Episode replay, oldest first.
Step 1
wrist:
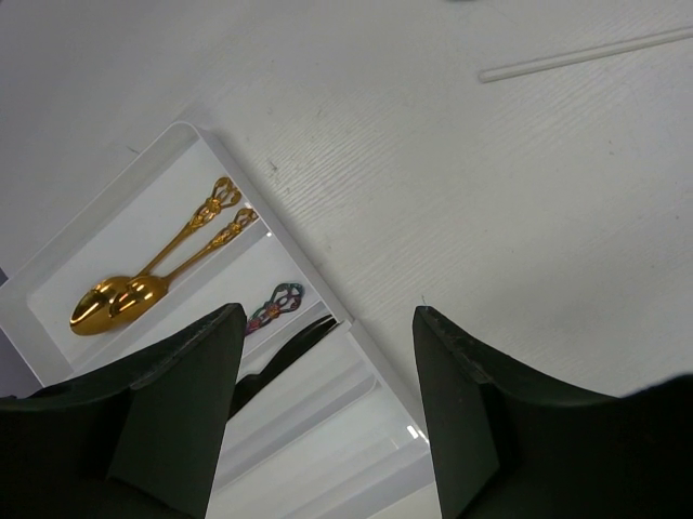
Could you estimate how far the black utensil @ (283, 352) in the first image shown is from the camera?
About 36.7 centimetres.
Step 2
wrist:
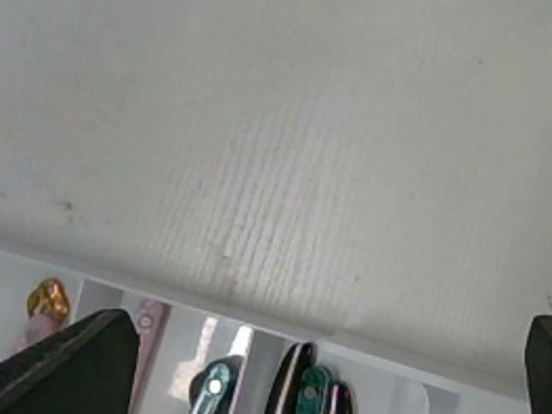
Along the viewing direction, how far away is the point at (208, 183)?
About 39.2 centimetres.
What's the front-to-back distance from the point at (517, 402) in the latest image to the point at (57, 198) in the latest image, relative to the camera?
About 8.5 centimetres.
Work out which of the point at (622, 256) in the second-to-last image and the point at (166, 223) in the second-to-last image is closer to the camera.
The point at (622, 256) in the second-to-last image.
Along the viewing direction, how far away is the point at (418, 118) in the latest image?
About 37.0 centimetres.
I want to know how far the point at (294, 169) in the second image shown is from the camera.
About 38.2 centimetres.
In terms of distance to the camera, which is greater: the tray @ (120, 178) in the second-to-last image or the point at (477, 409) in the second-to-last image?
The tray @ (120, 178) in the second-to-last image.
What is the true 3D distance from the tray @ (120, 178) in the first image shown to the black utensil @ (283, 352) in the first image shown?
About 21.1 centimetres.
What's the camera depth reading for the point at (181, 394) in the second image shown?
About 38.6 centimetres.
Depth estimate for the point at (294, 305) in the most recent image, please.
About 38.0 centimetres.
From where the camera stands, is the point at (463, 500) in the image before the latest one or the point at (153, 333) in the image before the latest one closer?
The point at (463, 500) in the image before the latest one.
